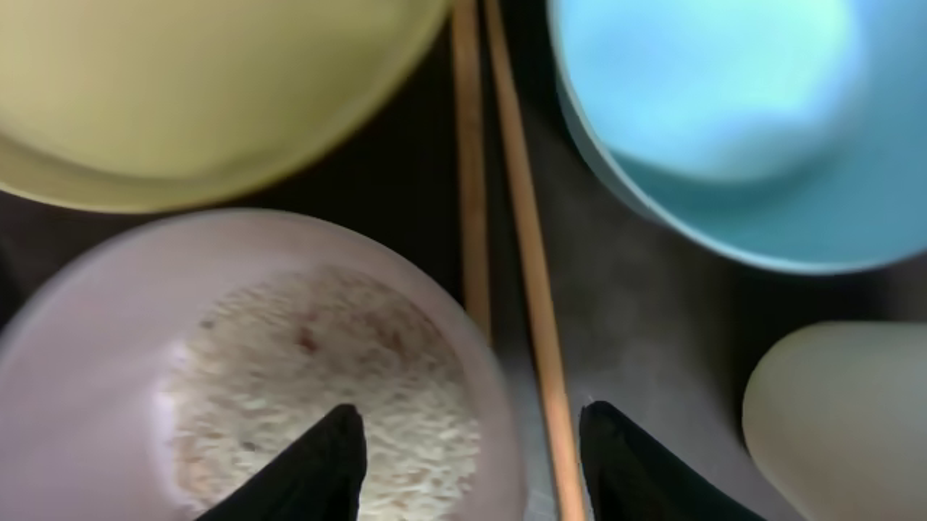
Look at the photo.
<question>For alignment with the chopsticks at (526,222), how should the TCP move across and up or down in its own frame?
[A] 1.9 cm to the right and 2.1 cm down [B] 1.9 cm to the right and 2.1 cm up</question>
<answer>B</answer>
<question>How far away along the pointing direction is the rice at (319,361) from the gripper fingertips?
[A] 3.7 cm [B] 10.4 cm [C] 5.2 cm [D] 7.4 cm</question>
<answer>A</answer>
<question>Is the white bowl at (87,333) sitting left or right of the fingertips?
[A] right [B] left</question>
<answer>B</answer>
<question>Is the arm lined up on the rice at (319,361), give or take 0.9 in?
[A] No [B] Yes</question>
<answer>A</answer>
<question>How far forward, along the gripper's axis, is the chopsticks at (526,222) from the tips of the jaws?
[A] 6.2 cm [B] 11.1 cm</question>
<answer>A</answer>
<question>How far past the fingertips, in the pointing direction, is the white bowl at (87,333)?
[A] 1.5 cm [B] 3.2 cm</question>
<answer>B</answer>
